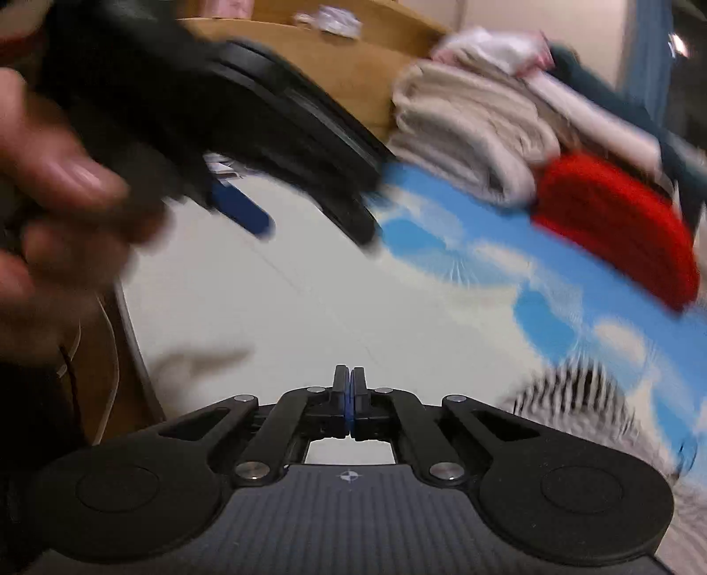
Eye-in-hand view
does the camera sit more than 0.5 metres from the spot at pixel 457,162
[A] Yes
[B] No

A

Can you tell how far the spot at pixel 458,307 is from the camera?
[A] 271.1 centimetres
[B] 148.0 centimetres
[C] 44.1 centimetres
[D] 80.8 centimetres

C

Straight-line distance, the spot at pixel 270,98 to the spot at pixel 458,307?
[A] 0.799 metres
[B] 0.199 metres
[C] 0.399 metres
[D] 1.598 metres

C

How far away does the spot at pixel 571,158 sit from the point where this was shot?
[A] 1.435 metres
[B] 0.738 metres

B

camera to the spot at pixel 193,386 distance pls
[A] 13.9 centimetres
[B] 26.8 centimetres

B

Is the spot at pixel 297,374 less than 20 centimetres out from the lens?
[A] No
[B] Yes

A

